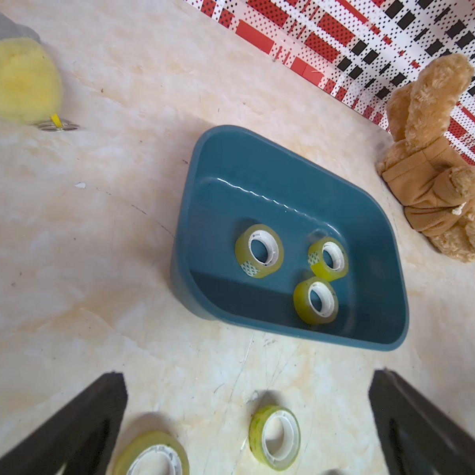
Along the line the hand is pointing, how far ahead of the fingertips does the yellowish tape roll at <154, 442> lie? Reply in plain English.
The yellowish tape roll at <154, 442>: 3.6 centimeters.
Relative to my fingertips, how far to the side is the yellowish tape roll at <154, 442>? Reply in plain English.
Maybe 6.1 centimeters to the left.
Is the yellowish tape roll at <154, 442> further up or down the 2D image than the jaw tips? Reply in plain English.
The yellowish tape roll at <154, 442> is further down in the 2D image.
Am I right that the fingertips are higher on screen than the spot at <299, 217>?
No.
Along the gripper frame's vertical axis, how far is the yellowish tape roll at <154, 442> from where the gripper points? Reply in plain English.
The gripper should go 10.5 centimeters down.
